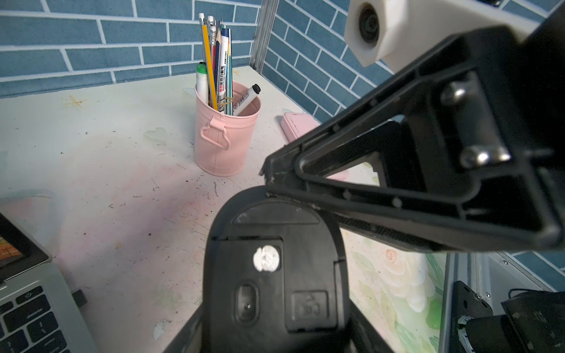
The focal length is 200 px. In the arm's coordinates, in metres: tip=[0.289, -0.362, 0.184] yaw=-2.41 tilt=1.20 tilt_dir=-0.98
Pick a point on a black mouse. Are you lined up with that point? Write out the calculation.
Black mouse: pixel (275, 244)
Where the gripper would land if lowered vertically: (223, 340)
Gap right in the image ≈ -0.015 m, after correcting for the viewing angle (in raw pixels, the point is right of the landing spot)
Gap up in the image ≈ 0.007 m
Image right, in the arm's axes = (cos(yaw), sin(yaw)) = (cos(-2.41), sin(-2.41)) = (-0.744, -0.668)
Image up, in the arm's axes = (-sin(yaw), cos(yaw)) = (0.668, -0.744)
Move = gap right × image right + gap up × image up = -0.015 × (-0.744, -0.668) + 0.007 × (0.668, -0.744) = (0.016, 0.005) m
New position = tip + move = (0.289, -0.362) + (0.016, 0.005) = (0.305, -0.357) m
Length of the move = √(0.016² + 0.005²) = 0.017 m
Lined up (within 0.02 m)? 0.017 < 0.02, so yes
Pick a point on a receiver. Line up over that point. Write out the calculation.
Receiver: pixel (78, 296)
Where the gripper would land if lowered vertically: (223, 340)
Gap right in the image ≈ -0.150 m
Gap up in the image ≈ 0.029 m
Image right, in the arm's axes = (cos(yaw), sin(yaw)) = (cos(-2.41), sin(-2.41)) = (-0.744, -0.668)
Image up, in the arm's axes = (-sin(yaw), cos(yaw)) = (0.668, -0.744)
Move = gap right × image right + gap up × image up = -0.150 × (-0.744, -0.668) + 0.029 × (0.668, -0.744) = (0.131, 0.079) m
New position = tip + move = (0.289, -0.362) + (0.131, 0.079) = (0.420, -0.283) m
Length of the move = √(0.131² + 0.079²) = 0.153 m
Lined up before the move (within 0.02 m)? 0.153 ≥ 0.02, so no
